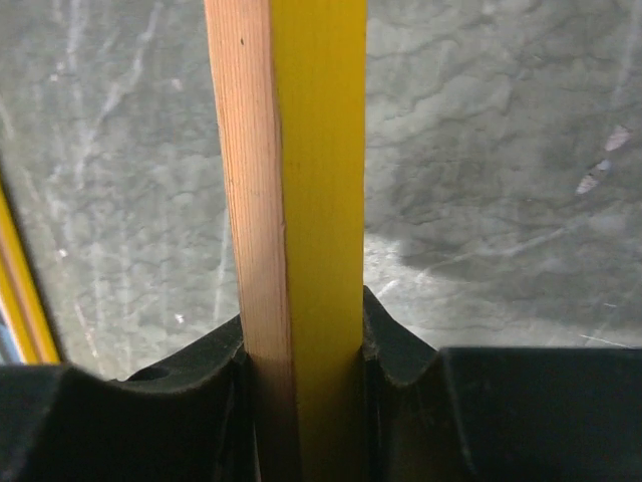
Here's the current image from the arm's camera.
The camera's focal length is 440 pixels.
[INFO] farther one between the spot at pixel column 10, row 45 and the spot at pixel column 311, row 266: spot at pixel column 10, row 45
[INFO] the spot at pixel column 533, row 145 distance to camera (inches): 4.9
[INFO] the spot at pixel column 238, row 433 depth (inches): 3.1
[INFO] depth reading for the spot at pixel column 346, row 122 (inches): 2.8
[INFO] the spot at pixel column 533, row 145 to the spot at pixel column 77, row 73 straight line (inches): 8.5
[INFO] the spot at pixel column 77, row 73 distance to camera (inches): 8.7
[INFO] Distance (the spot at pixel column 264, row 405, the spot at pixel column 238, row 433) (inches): 0.5
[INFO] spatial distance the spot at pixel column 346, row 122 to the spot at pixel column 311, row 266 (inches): 1.0
